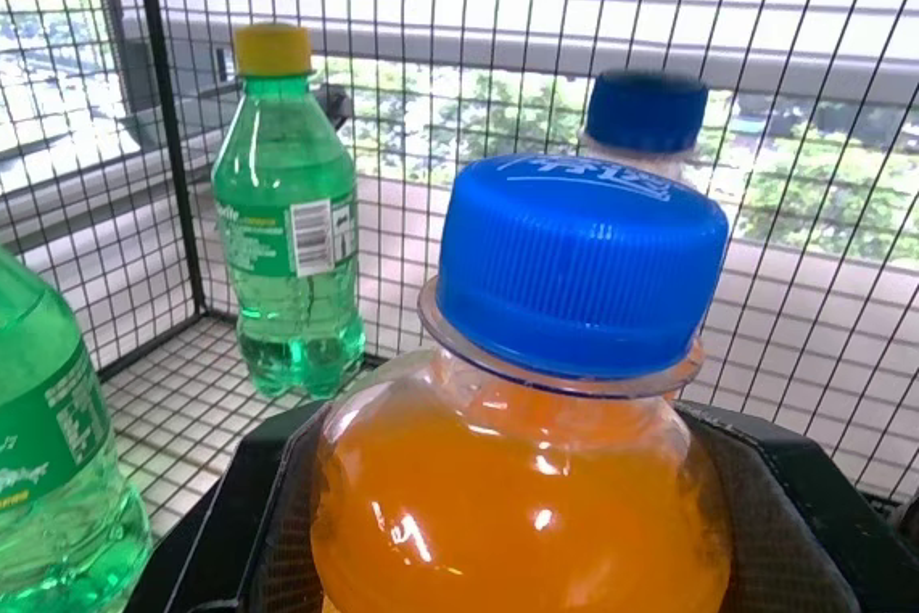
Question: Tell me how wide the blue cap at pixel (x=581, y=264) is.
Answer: 2.7 cm

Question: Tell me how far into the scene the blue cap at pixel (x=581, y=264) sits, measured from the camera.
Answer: 5.7 cm

